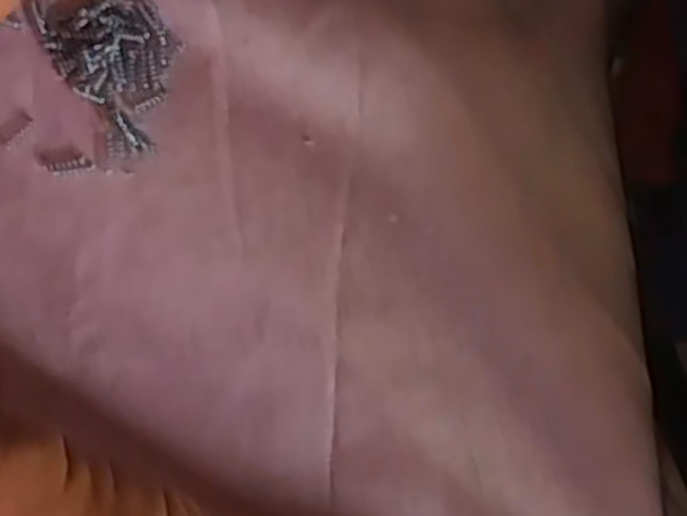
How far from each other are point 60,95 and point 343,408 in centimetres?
12.0

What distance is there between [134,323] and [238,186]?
0.047 meters

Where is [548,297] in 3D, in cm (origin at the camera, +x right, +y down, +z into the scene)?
(5.4, 1.1, 24.2)

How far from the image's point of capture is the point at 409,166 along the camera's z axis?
0.253 m

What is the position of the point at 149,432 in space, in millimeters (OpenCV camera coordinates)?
(-51, 46, 234)

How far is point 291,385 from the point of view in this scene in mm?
240

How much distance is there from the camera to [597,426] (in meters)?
0.234

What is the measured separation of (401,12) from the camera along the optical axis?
0.835 ft

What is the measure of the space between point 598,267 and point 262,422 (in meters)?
0.099

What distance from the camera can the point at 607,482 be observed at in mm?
230

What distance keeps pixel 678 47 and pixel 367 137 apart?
8.5 cm

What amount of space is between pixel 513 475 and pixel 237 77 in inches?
5.21

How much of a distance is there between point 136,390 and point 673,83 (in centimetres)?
16.5

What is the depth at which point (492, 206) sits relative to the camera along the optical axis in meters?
0.247

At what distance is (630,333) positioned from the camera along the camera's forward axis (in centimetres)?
24.3

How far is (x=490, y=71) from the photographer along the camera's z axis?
0.815ft

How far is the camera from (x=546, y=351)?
0.238 m

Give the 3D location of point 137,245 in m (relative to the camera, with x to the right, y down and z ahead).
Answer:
(-0.057, -0.003, 0.247)

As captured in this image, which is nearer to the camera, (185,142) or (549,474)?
(549,474)
